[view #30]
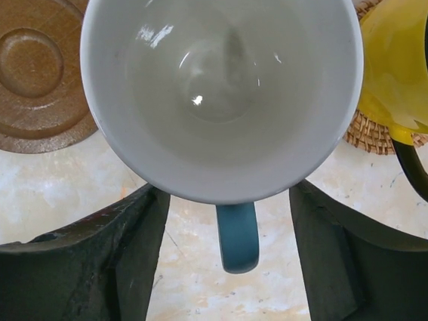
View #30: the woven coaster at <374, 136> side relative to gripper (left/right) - Right
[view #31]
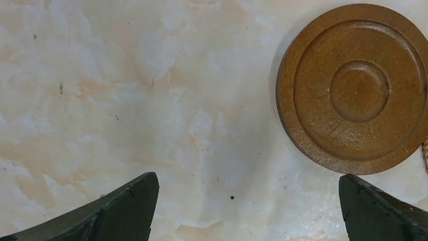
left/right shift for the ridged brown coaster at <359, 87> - Right: 2.9 inches
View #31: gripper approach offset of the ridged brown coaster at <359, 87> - 3.1 inches
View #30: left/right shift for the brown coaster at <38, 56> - Left: 4.6 inches
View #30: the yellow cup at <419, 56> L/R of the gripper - Right
